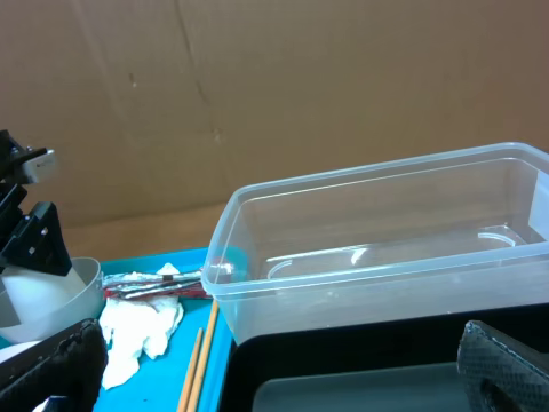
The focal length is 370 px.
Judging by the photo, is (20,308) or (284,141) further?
(284,141)

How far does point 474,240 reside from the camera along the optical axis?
16.01 inches

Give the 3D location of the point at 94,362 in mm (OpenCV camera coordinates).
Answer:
(-44, 38, 91)

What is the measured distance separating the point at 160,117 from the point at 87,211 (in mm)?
242

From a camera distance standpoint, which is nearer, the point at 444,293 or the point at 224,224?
the point at 444,293

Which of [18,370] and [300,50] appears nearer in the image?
[18,370]

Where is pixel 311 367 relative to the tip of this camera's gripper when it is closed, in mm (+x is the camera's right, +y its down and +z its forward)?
(28, 93, 196)

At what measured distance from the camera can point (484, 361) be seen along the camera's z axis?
0.08m

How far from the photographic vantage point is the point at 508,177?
388 mm

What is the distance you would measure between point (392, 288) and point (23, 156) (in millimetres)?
353

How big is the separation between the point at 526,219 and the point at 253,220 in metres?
0.29

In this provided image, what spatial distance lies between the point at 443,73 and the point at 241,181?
0.35 m

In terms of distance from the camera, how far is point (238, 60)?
0.55 meters

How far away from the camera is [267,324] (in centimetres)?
29.5

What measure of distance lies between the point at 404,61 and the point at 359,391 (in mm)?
448

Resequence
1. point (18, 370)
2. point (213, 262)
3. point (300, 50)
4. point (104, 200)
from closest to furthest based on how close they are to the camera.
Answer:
1. point (18, 370)
2. point (213, 262)
3. point (300, 50)
4. point (104, 200)

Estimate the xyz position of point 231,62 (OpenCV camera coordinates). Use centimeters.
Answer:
(-6.3, -21.2, 54.7)

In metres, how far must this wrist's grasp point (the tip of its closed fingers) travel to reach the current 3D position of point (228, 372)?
0.19

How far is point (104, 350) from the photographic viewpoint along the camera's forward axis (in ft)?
0.32

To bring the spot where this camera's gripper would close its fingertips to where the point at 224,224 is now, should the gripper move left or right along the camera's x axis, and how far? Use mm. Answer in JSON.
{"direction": "left", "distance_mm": 48}

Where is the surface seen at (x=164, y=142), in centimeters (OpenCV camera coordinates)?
(-18.2, -10.5, 61.4)

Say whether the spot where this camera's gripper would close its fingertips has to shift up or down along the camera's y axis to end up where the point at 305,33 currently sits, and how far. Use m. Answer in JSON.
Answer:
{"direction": "up", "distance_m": 0.278}

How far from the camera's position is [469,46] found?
1.680 feet

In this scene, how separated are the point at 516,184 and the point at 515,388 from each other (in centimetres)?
37.8

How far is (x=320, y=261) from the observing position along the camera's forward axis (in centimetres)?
43.7

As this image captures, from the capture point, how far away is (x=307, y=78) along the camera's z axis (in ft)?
1.80

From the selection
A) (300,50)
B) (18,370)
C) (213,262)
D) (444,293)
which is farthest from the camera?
(300,50)
